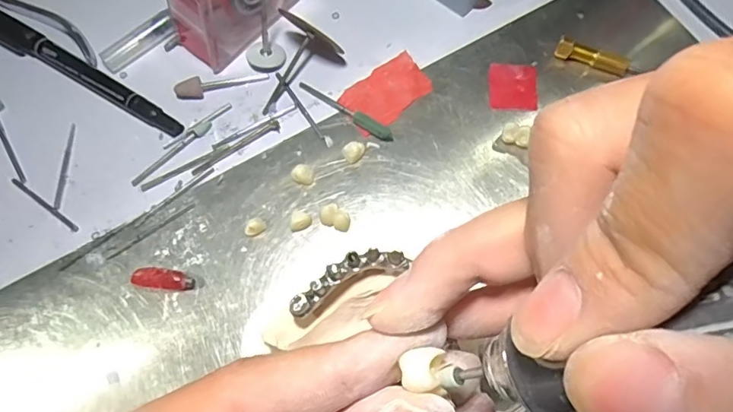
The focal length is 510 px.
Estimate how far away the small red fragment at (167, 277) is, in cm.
21.7
